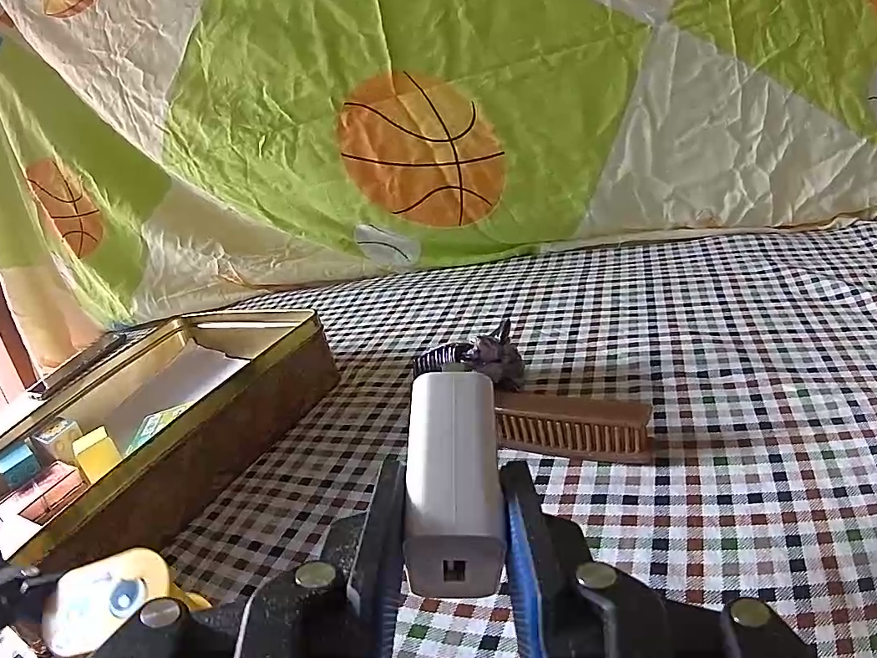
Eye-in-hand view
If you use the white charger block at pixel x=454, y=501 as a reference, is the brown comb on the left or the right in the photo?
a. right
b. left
a.
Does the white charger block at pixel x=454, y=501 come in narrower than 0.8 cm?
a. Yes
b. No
b.
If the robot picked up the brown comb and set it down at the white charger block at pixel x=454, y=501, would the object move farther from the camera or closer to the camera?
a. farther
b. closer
b.
